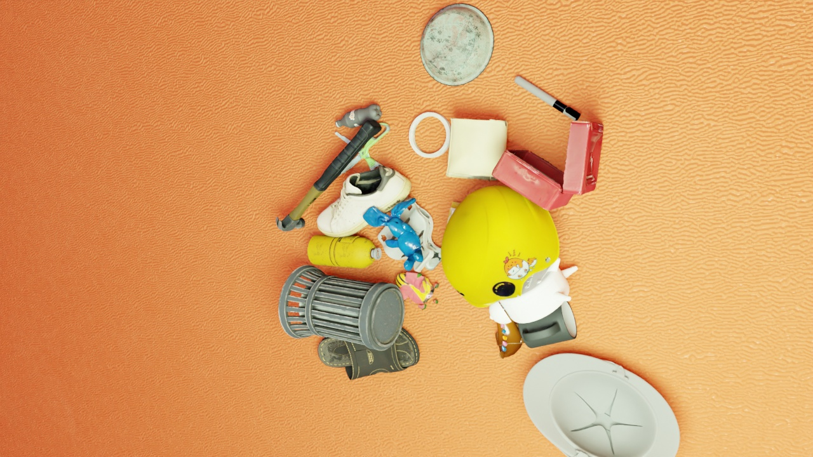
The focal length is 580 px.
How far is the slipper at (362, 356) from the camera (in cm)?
130.6
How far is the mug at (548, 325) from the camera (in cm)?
108.7
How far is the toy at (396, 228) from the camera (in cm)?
116.8
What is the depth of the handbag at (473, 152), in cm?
112.6
